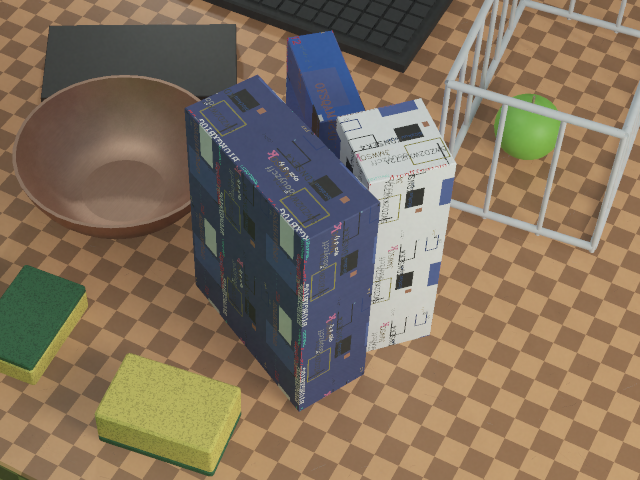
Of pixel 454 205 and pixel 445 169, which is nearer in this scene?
pixel 445 169

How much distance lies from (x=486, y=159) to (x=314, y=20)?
0.744ft

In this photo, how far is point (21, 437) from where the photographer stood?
3.458 ft

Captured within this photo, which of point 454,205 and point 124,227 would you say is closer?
point 124,227

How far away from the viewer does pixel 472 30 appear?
1145 millimetres

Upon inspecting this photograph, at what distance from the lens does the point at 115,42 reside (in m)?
1.299

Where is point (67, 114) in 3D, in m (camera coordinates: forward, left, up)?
(1.221, 0.223, 0.111)

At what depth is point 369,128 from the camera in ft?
3.235

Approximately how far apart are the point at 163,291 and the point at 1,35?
35.5cm

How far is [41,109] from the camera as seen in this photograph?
119.9 centimetres

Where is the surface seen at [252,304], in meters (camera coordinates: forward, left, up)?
(1.055, 0.051, -0.049)

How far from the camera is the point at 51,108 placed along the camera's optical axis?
1208 mm

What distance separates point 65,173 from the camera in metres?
1.214

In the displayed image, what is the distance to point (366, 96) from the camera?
51.18 inches

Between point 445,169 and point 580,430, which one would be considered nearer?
point 445,169

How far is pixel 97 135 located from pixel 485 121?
355 mm

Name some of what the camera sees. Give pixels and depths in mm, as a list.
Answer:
- sponge [37, 321]: 1090 mm

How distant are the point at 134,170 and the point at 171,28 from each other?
0.166 metres
